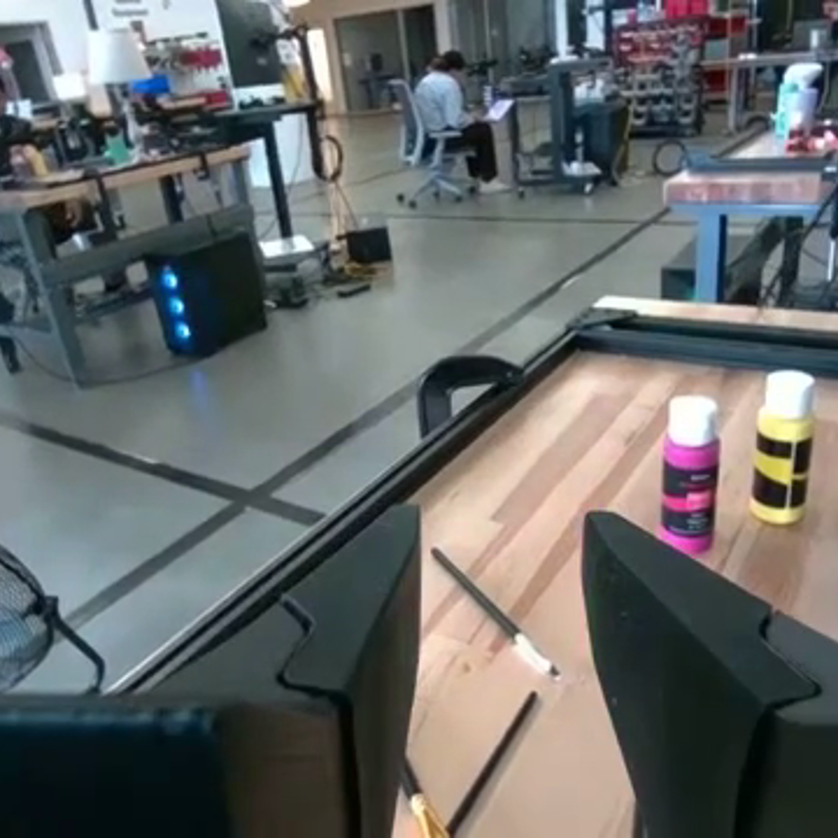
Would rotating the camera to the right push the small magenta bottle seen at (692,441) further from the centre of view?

no

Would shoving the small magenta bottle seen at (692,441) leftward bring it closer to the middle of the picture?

yes

